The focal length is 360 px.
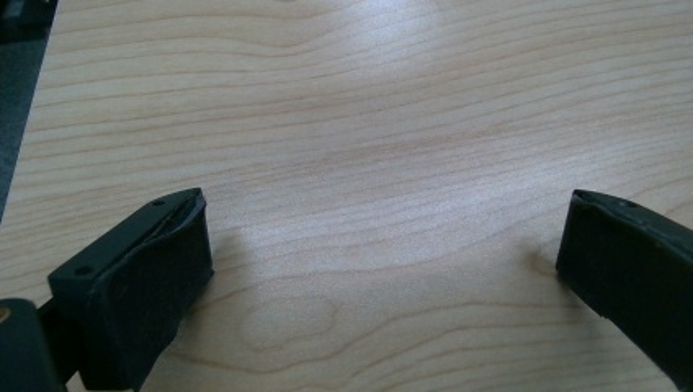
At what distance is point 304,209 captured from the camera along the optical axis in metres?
0.105

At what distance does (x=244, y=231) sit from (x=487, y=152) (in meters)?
0.079

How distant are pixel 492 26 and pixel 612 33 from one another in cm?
4.5

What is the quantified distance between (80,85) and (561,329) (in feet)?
0.560

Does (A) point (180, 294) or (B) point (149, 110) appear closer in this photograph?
(A) point (180, 294)

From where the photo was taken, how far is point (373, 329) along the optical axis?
91 millimetres

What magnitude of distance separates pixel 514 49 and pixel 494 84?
0.019m

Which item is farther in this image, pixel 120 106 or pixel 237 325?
pixel 120 106

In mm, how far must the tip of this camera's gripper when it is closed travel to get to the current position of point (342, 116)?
31

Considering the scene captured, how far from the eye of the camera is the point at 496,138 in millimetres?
115

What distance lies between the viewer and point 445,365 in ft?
0.286

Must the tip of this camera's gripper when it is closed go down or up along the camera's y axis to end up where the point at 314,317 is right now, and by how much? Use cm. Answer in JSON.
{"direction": "down", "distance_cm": 3.0}

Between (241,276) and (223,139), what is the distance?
0.151ft

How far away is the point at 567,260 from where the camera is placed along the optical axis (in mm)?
86

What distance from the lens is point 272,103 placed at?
4.78 inches

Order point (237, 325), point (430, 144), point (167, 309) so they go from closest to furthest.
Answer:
point (167, 309), point (237, 325), point (430, 144)

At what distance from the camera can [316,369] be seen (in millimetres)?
87

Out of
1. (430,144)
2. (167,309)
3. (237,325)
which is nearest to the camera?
(167,309)

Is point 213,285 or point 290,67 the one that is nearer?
point 213,285

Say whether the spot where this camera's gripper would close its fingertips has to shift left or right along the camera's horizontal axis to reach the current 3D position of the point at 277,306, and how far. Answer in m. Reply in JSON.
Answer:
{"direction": "left", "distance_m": 0.028}

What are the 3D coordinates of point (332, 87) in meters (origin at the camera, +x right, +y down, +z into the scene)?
(-0.005, -0.038, 0.124)

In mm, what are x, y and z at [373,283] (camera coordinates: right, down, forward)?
(7, 24, 96)

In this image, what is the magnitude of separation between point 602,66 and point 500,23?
39 mm

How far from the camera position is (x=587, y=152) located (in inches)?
4.42

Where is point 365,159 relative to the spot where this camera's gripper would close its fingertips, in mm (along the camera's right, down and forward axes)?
(-4, -13, 0)

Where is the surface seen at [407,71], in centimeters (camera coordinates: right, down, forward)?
(2.2, -4.5, 12.7)

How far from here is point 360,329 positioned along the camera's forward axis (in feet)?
0.298
